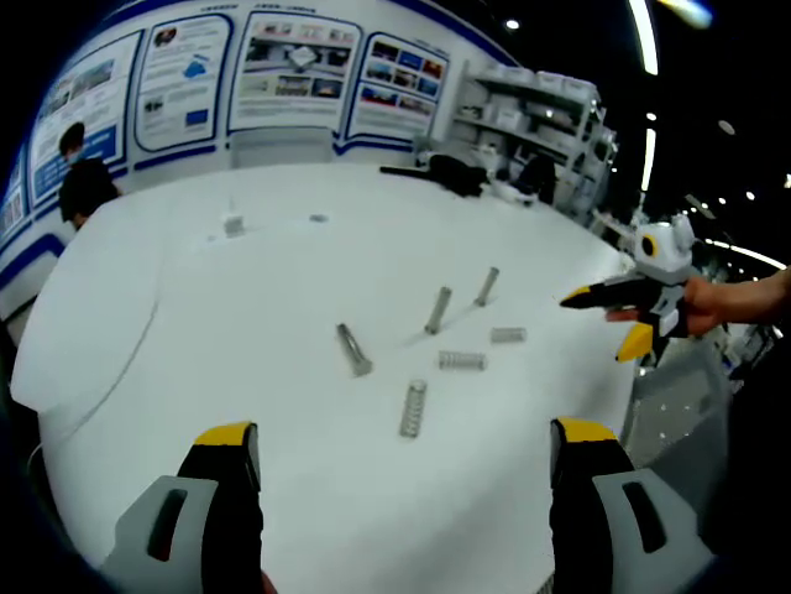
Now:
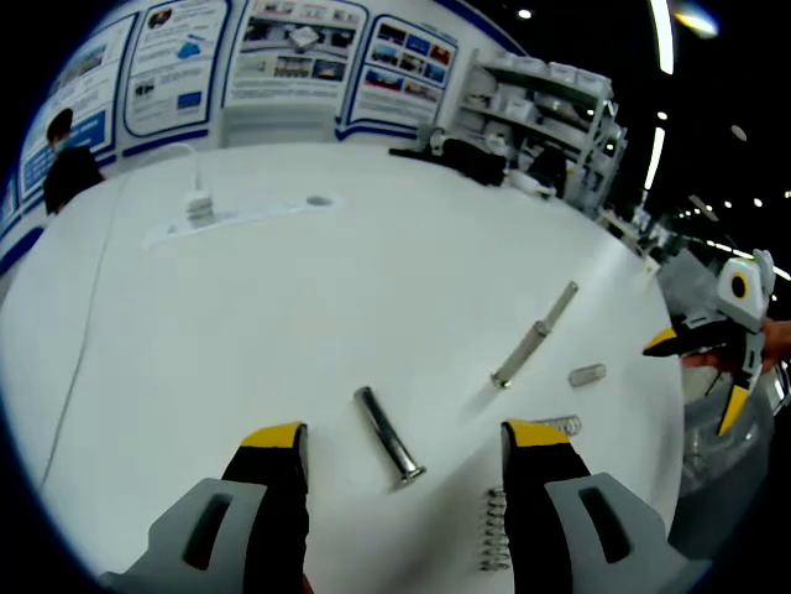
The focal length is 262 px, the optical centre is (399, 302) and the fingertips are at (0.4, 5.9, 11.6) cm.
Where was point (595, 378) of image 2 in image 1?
[517, 338]
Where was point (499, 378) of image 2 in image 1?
[430, 327]
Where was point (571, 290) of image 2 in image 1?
[494, 271]
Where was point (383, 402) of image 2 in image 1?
[353, 334]
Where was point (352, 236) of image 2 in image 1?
[345, 244]
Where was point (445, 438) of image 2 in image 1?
[387, 356]
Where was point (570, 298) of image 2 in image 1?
[494, 278]
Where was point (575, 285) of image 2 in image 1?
[497, 268]
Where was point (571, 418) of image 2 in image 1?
[481, 357]
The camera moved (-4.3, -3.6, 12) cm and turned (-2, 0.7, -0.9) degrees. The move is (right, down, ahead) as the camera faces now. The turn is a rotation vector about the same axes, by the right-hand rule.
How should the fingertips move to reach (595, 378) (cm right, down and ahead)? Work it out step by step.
In image 1: (517, 338)
Lens distortion: too large to triangulate
Estimated depth ≈ 19.3 cm
Right of the camera ≈ 18.7 cm
Down from the camera ≈ 7.2 cm
From the fingertips = (right, down, depth) - fingertips = (18.7, 7.2, 19.3) - (0.4, 5.9, 11.6) = (18.3, 1.3, 7.7) cm
If I closed now, would that point be between the fingertips? no
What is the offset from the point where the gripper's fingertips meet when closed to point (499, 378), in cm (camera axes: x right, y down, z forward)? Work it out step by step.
In image 1: (430, 327)
Lens distortion: too large to triangulate
Estimated depth ≈ 17.3 cm
Right of the camera ≈ 7.2 cm
Down from the camera ≈ 5.4 cm
From the fingertips = (right, down, depth) - fingertips = (7.2, 5.4, 17.3) - (0.4, 5.9, 11.6) = (6.8, -0.5, 5.7) cm
If I closed now, would that point be between the fingertips? no
